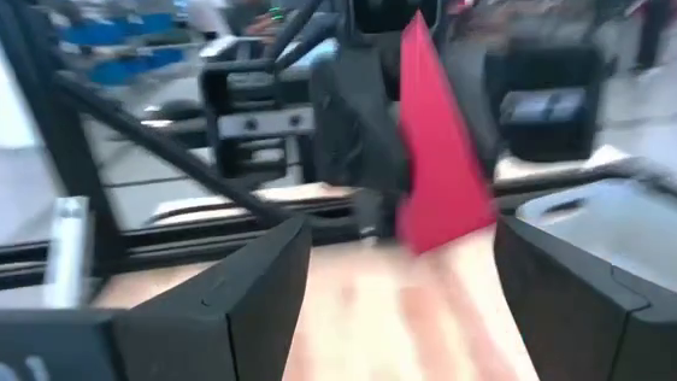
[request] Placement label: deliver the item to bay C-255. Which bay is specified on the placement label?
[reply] Bay C-255.
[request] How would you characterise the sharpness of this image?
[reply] Much of the image is noticeably blurred.
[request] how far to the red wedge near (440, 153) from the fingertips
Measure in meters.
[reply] 0.024
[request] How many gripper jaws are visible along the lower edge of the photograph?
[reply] Two gripper jaws.
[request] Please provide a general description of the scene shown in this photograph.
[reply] The dark jaws of a gripper extend over a light wooden surface, with a red, pointed object positioned beyond them. Black frame bars and dark mechanical equipment stand behind the surface. The background appears to be an indoor space with a pale floor and some blue items.
